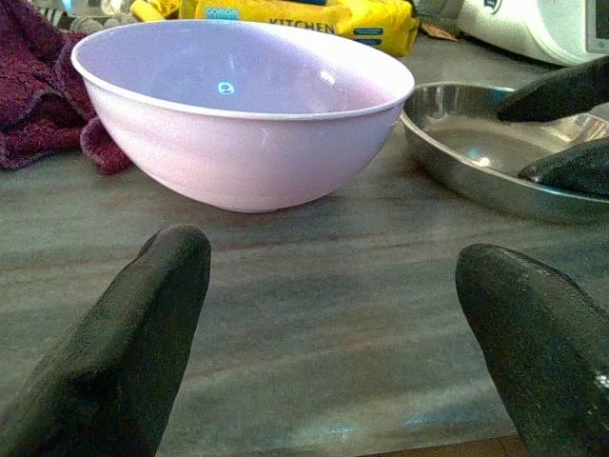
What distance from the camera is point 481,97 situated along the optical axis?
0.845ft

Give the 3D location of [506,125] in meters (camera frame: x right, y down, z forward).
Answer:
(0.133, -0.067, 0.252)

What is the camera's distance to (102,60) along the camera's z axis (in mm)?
168

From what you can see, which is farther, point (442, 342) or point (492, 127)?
point (492, 127)

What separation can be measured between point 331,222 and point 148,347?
0.411 feet

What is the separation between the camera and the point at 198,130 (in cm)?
12.0

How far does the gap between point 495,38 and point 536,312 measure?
58.9 cm

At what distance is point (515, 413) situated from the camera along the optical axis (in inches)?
2.97

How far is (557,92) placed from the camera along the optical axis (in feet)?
0.734

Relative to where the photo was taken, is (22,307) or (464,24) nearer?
(22,307)

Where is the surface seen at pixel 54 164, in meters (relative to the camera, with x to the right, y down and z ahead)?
(-0.130, -0.032, 0.197)

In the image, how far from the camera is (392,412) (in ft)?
0.366

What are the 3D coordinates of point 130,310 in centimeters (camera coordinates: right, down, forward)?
(-2.9, 1.4, 6.3)

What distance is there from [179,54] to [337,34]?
202 millimetres

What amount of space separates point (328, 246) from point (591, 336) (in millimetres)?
112

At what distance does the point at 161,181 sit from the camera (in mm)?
155

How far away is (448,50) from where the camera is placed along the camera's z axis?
20.58 inches

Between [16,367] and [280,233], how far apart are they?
101mm

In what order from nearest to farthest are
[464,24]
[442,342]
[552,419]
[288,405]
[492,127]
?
[552,419] < [288,405] < [442,342] < [492,127] < [464,24]

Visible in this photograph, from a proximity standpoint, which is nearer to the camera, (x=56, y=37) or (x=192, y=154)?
(x=192, y=154)

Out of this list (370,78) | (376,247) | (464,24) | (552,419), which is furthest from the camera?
(464,24)

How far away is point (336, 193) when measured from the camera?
0.658 ft

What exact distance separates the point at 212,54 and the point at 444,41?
48.4 cm
